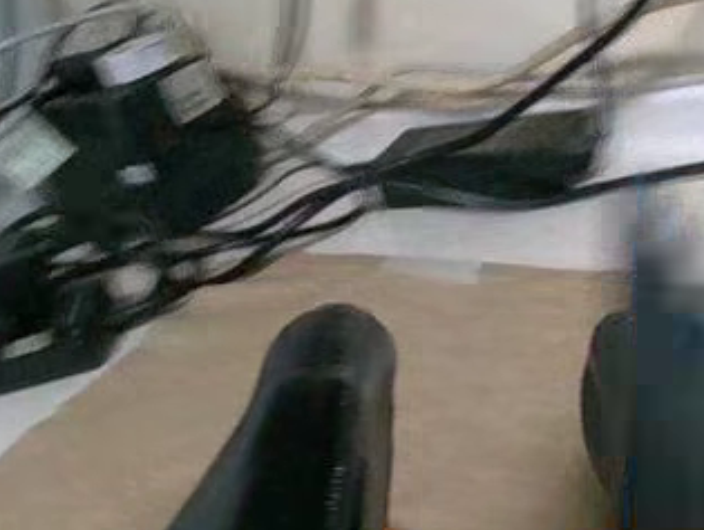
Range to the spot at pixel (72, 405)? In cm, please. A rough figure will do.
51 cm
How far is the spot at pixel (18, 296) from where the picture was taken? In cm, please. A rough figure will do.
55 cm
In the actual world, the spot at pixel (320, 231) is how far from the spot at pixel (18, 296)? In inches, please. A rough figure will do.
7 in
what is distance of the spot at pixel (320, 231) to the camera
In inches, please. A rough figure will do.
23 in
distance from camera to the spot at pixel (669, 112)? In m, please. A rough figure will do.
0.49 m
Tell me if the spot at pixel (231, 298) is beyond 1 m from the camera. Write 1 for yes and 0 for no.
0
